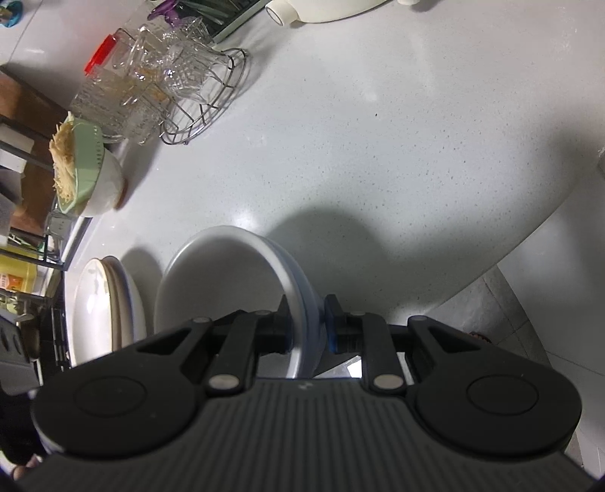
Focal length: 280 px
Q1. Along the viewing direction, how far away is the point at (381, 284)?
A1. Roughly 0.167 metres.

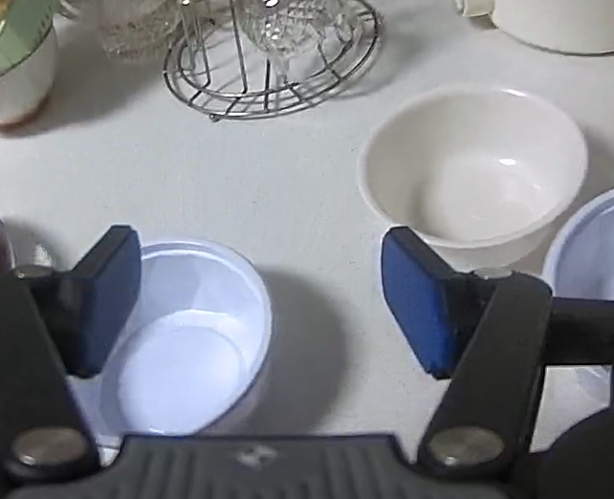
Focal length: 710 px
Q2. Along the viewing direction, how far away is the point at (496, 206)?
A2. Roughly 0.384 metres.

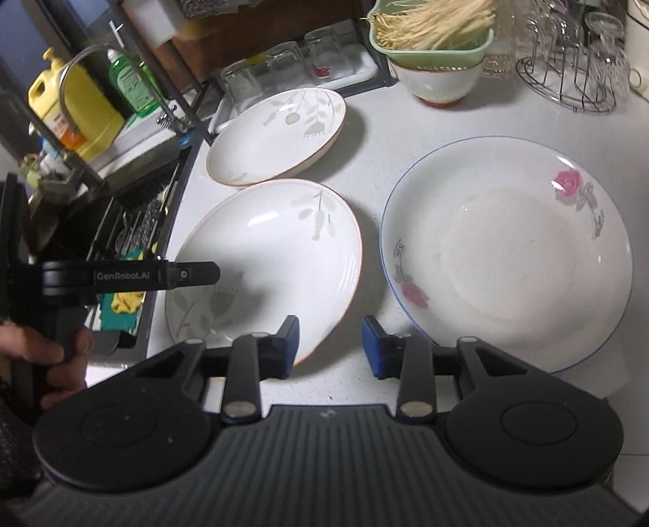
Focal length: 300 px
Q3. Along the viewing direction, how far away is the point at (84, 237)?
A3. Roughly 0.612 metres.

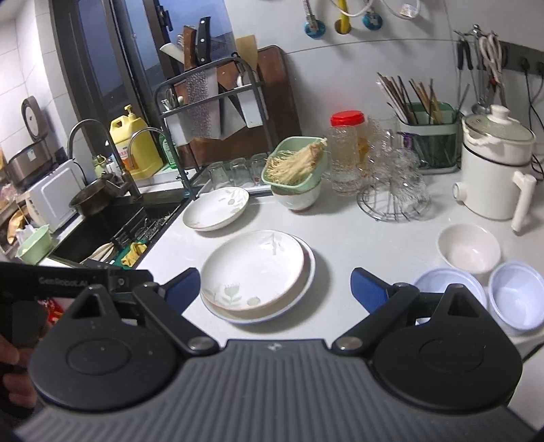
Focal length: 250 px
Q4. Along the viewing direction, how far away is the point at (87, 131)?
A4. Roughly 1.114 metres.

